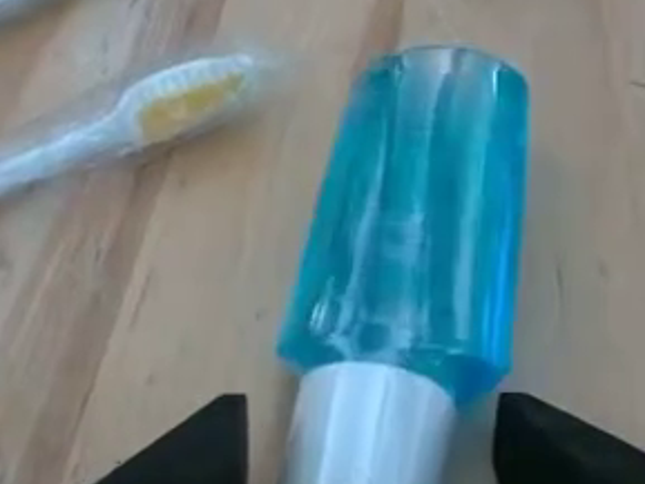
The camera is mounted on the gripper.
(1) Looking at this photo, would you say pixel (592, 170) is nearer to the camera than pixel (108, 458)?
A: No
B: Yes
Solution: A
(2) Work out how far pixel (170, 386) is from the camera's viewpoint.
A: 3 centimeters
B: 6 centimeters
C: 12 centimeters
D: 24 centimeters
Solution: C
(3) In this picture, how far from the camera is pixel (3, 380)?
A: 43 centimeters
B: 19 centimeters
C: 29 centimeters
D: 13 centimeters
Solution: D
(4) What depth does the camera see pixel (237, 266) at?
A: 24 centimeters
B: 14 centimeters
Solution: B
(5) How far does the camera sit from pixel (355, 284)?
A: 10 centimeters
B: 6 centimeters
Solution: A
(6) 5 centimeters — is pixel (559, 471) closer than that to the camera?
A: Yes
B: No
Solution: B
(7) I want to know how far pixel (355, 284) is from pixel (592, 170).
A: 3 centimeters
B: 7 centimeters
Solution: B
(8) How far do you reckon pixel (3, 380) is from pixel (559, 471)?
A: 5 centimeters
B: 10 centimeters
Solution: B
